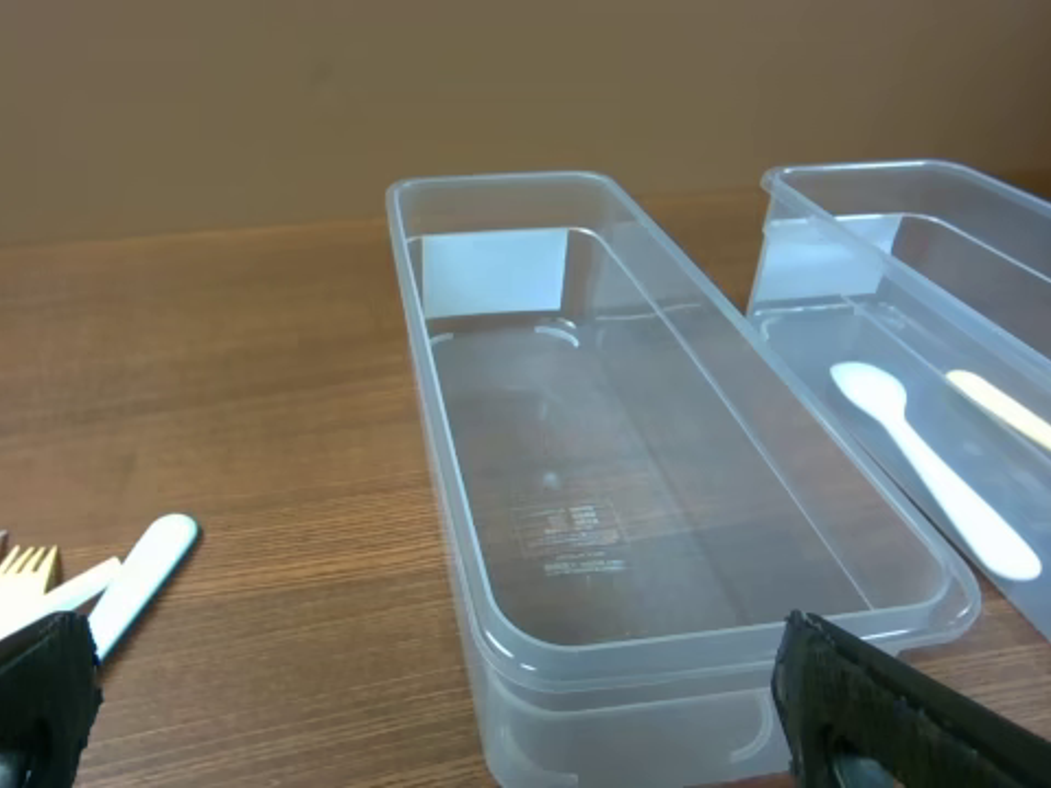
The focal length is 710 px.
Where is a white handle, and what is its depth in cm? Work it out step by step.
Location: (1003, 554)
Endpoints: (902, 451), (1031, 579)
Size in pixels = sqrt((1031 - 902)**2 + (579 - 451)**2) = 182 px
Physical size ~ 7.6 cm
Depth = focal length * physical size / size in pixels = 710 * 7.6 / 182 = 29.6 cm
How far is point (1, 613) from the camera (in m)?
0.281
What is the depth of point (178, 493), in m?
0.344
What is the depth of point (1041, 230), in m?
0.383
